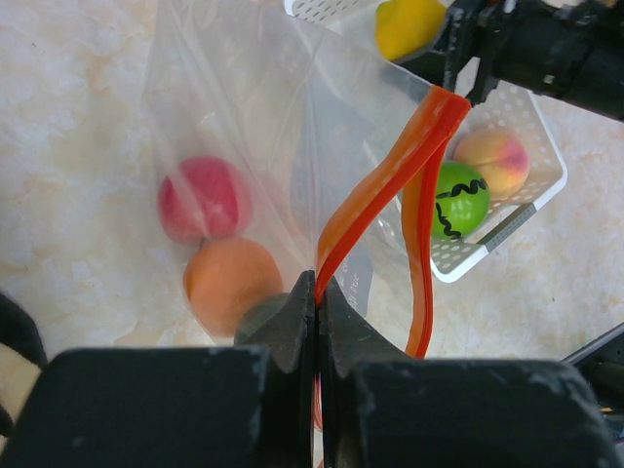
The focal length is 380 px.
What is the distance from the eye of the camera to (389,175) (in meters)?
0.118

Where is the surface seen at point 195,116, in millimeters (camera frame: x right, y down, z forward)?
(-120, -117, 376)

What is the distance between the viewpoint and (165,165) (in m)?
0.355

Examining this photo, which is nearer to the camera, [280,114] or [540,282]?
[280,114]

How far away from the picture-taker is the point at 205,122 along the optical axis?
380 mm

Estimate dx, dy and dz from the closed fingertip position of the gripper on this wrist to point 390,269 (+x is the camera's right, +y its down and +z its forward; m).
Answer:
(0.082, 0.020, 0.279)

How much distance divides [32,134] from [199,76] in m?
0.155

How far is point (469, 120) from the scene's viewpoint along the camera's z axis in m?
0.469

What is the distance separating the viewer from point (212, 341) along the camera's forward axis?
366 millimetres

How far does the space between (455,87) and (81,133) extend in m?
0.323

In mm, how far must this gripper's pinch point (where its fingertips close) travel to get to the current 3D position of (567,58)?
250

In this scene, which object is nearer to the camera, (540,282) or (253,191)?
(253,191)

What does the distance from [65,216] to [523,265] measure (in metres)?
0.523

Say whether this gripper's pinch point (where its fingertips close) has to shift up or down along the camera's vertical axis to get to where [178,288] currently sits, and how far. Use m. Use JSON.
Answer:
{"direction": "down", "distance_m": 0.031}

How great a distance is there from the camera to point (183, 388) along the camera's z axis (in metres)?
0.032

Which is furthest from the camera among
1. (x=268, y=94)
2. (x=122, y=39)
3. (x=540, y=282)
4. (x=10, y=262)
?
(x=540, y=282)

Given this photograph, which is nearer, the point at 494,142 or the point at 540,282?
the point at 494,142

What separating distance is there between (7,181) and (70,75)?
0.347 feet

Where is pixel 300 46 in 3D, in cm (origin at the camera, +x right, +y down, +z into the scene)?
(-1.7, -19.9, 40.1)

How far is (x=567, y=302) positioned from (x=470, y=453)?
0.608 meters

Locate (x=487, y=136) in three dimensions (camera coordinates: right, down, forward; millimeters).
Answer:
(186, -107, 415)

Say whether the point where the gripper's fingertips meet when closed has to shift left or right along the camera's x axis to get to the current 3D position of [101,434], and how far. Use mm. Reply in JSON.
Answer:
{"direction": "left", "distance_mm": 18}

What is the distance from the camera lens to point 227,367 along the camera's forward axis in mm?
33

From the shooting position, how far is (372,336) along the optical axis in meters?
0.086

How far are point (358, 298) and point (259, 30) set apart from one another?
30.8 cm

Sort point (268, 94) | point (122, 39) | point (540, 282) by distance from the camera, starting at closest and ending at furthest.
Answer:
point (122, 39) < point (268, 94) < point (540, 282)

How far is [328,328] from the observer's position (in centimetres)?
9.2
